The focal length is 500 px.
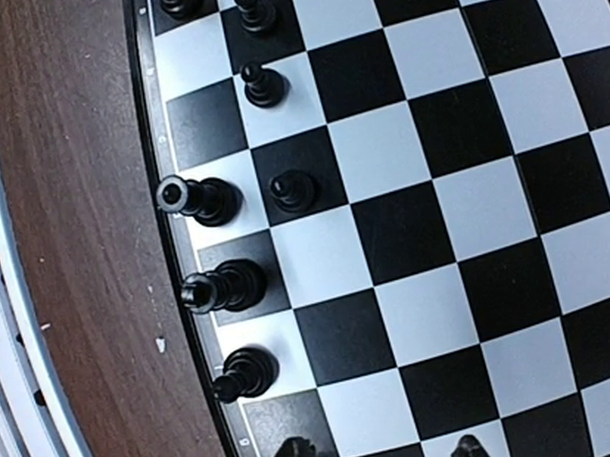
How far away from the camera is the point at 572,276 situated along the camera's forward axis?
0.166m

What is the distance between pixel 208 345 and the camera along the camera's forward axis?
194 mm

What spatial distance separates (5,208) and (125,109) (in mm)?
93

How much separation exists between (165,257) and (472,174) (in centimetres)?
12.4

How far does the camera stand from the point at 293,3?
19.1cm

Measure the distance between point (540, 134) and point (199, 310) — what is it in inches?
5.32

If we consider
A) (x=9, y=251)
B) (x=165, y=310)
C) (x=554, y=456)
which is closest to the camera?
(x=554, y=456)

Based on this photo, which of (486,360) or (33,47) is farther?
(33,47)

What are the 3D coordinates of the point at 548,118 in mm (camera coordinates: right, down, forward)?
(91, -41, 169)

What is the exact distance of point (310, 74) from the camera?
0.188m

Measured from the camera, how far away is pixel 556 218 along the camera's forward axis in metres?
0.168

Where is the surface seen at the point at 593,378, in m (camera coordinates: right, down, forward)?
(0.107, 0.059, 0.163)

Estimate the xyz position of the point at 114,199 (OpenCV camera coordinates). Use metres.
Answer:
(-0.090, -0.012, 0.224)

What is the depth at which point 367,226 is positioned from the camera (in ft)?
0.597

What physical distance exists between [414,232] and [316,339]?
0.178 ft

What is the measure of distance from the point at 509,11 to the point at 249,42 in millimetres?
106

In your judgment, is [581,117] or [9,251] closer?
[581,117]

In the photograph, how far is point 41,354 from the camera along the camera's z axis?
23.1 centimetres

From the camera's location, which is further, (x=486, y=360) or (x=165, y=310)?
(x=165, y=310)

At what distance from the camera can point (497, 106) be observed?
173mm

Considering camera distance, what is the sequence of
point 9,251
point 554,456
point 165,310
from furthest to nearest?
point 9,251 > point 165,310 > point 554,456

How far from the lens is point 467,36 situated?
17.6 centimetres

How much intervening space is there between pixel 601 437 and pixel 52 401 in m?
0.255
